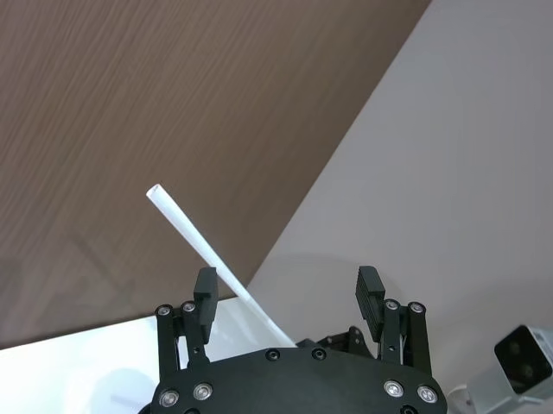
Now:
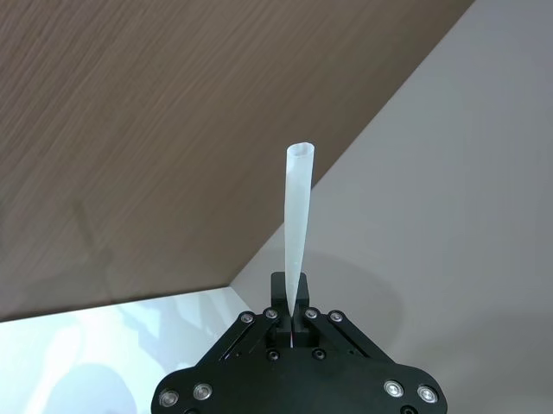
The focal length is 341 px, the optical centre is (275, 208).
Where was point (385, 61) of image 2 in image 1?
[352, 73]
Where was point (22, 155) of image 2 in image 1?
[50, 200]
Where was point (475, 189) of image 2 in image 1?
[453, 175]
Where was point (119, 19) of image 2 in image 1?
[111, 87]
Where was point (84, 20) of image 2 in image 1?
[86, 94]
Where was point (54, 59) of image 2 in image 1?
[67, 125]
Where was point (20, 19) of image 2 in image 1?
[42, 103]
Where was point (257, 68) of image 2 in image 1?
[231, 101]
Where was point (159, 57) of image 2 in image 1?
[146, 108]
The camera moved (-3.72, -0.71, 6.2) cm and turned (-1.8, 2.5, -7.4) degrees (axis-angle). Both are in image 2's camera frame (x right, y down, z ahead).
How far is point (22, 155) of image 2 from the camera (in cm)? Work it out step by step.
In image 1: (50, 200)
Lens distortion: small
Without the rotation = (50, 200) rotated by (1.8, -2.5, 7.4) degrees = (31, 158)
Parallax in x = 31 - 22 = 9 px, too small to triangulate
Estimated depth ~ 25.1 cm
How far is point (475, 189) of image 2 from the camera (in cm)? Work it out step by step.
In image 1: (453, 175)
Lens distortion: small
Without the rotation = (453, 175) rotated by (1.8, -2.5, 7.4) degrees = (438, 187)
Parallax in x = 438 - 475 = -37 px
Pixels from centre = 438 - 275 = 163 px
Depth = (focal length * move right - pixels from centre * move ahead) / parallax = (341 * (-3.72) - 163 * 6.2) / (-37) = (-1268.52 - 1010.6) / (-37) = -2279.12 / (-37) = 61.6 cm
